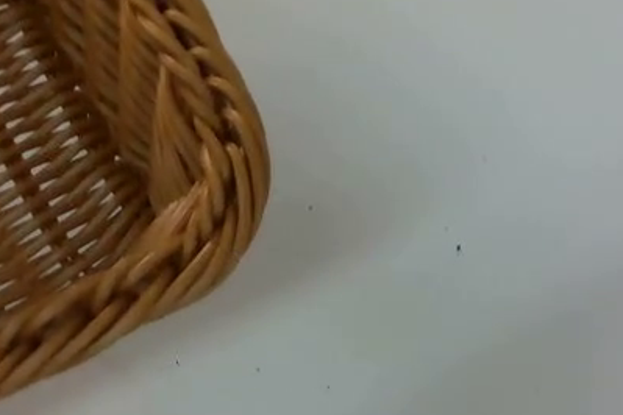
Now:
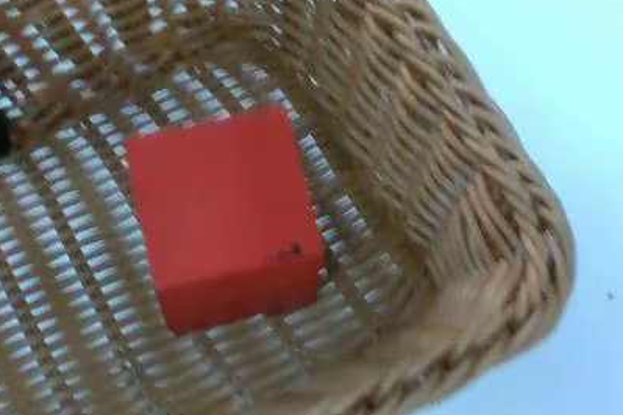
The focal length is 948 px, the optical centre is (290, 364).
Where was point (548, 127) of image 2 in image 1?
[401, 54]
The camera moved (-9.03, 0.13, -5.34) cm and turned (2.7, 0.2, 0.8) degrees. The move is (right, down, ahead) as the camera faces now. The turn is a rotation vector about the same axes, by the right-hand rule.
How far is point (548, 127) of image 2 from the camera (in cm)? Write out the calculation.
Match in image 1: (401, 54)
Lens distortion: small
Without the rotation = (401, 54) rotated by (-2.7, -0.2, -0.8) degrees = (392, 101)
Parallax in x = 392 − 548 = -156 px
Pixels from centre = 392 − 290 = 102 px
Depth = (focal length × move right − pixels from centre × move ahead) ÷ parallax = (948 × (-9.03) − 102 × (-5.34)) ÷ (-156) = (-8560.44 − (-544.68)) ÷ (-156) = -8015.76 ÷ (-156) = 51.4 cm
